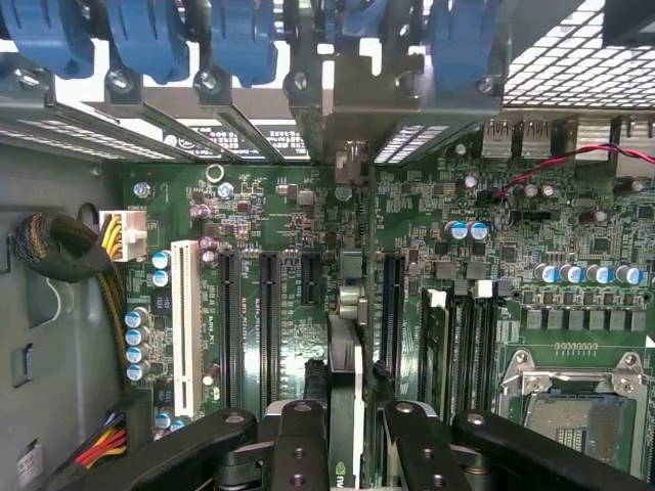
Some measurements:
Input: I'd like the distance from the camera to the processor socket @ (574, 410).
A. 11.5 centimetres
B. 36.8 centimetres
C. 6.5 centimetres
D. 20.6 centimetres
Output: D.
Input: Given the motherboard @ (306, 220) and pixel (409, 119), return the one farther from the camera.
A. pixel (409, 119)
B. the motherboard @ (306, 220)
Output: B.
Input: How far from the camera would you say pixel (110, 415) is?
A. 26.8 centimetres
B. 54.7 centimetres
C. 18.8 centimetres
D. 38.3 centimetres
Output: C.
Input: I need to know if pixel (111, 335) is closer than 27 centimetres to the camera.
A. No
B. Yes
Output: B.
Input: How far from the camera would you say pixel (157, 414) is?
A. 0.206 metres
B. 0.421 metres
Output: A.
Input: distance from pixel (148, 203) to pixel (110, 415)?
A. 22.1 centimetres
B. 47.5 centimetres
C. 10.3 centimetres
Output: C.
